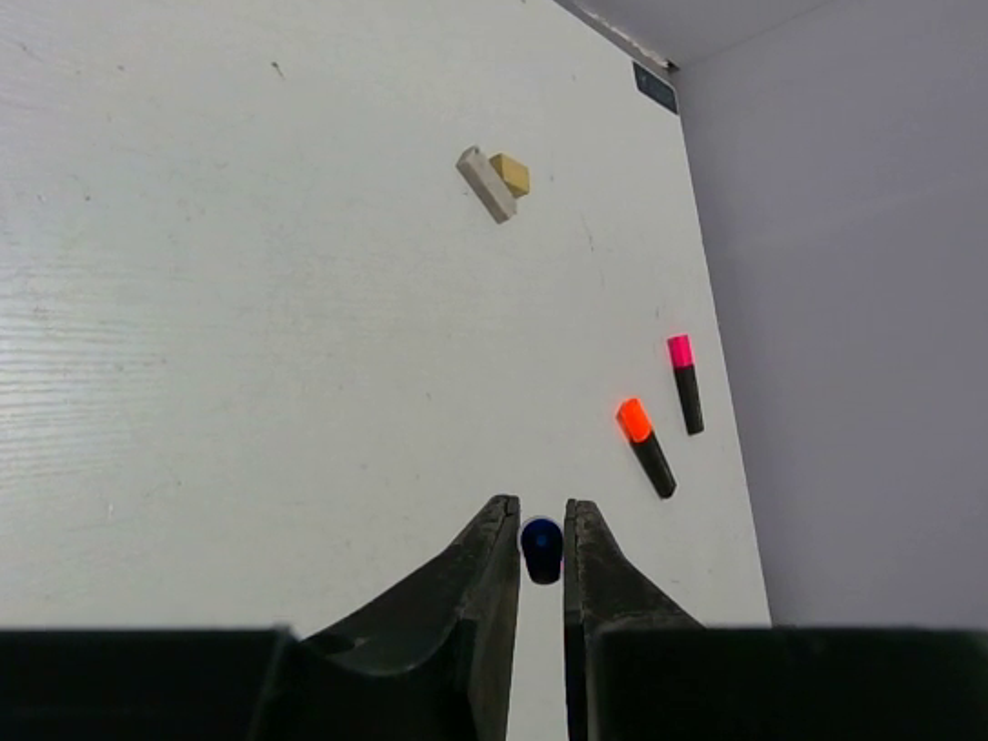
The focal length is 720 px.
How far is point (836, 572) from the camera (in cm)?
89.9
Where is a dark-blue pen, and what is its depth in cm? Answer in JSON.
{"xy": [543, 548], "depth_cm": 13.5}
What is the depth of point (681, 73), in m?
0.926
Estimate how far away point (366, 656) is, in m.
0.069
